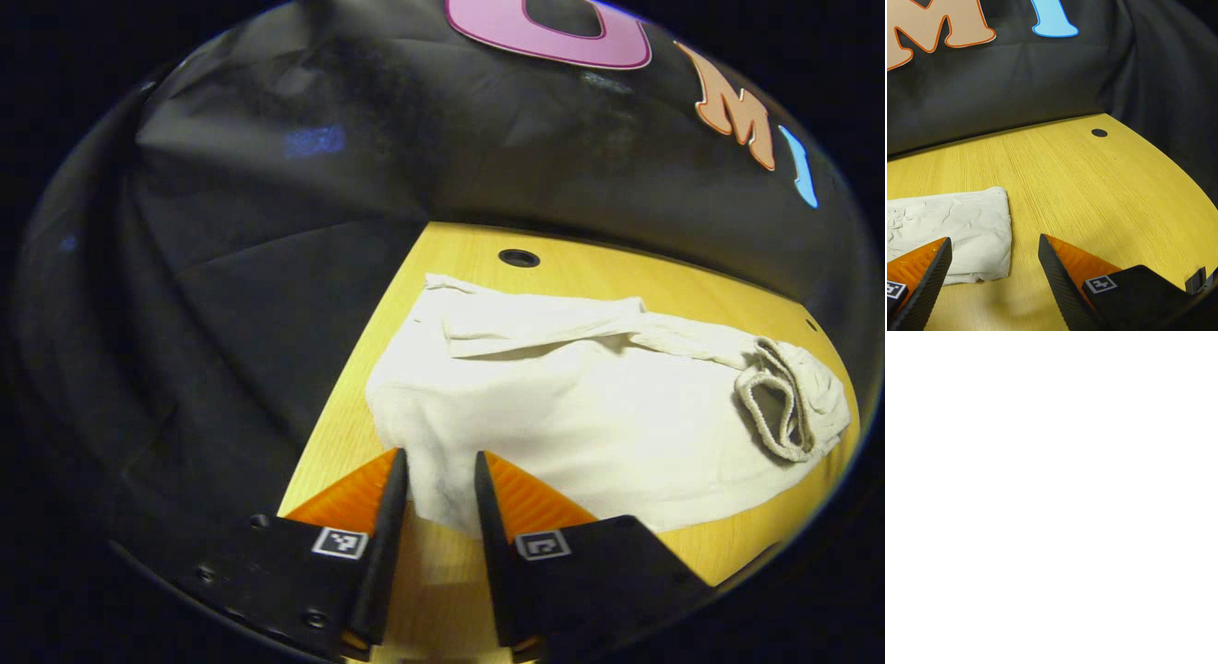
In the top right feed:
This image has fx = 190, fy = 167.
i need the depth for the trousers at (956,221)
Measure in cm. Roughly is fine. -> 30 centimeters.
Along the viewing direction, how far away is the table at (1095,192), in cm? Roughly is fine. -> 41 centimeters.
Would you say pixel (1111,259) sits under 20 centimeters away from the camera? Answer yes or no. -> No.
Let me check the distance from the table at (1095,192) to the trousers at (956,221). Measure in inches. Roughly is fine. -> 12 inches.
